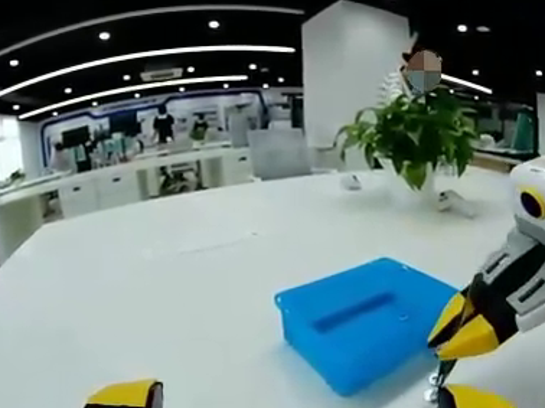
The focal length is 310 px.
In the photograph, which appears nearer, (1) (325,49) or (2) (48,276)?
(2) (48,276)

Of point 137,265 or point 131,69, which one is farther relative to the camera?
point 131,69

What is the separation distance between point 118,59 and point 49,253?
186.93 inches

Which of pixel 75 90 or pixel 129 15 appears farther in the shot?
pixel 75 90

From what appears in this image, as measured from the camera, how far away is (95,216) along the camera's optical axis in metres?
0.93

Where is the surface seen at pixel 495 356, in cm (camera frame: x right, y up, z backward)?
(23.4, -15.7, -22.7)

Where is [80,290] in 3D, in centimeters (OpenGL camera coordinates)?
(-34.2, -13.8, -44.0)

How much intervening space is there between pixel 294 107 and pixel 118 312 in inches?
199.51

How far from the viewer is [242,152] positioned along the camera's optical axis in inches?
110.07

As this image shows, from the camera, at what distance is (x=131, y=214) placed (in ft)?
2.98

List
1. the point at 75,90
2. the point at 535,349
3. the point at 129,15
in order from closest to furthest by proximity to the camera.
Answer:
1. the point at 535,349
2. the point at 129,15
3. the point at 75,90

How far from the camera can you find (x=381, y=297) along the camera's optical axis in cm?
36.3

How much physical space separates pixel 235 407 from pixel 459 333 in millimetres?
197

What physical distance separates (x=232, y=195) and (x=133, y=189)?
181.3cm

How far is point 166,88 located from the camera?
5.12 metres

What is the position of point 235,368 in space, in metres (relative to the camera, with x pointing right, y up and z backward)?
(-0.040, -0.162, -0.271)

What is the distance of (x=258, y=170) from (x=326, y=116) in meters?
1.50

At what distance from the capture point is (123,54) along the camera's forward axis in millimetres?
4099

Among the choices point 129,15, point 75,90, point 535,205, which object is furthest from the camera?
point 75,90

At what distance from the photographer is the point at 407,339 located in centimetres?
23.8

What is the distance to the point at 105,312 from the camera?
1.237 feet

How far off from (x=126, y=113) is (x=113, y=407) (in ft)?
19.26

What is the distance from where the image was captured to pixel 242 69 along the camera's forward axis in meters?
5.22
